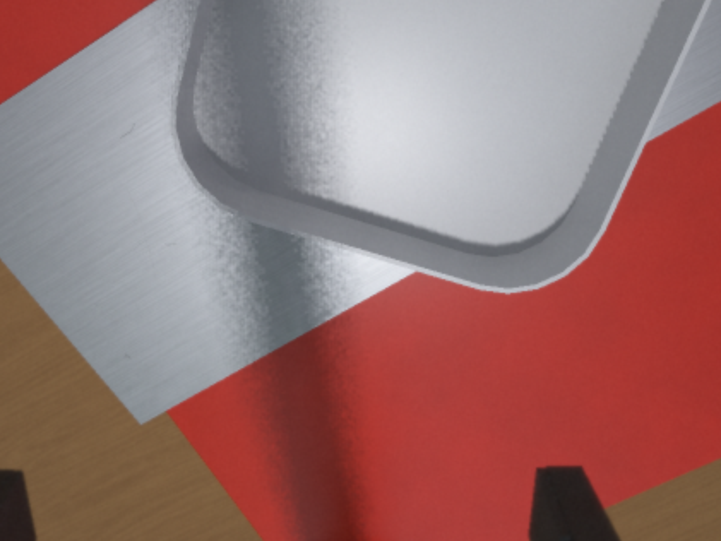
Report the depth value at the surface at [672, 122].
It's 44.1 cm away.

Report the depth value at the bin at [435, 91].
It's 42.9 cm away.

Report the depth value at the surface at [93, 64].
It's 42.3 cm away.

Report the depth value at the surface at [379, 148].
It's 44.0 cm away.

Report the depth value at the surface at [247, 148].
It's 43.9 cm away.

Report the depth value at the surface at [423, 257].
It's 43.2 cm away.

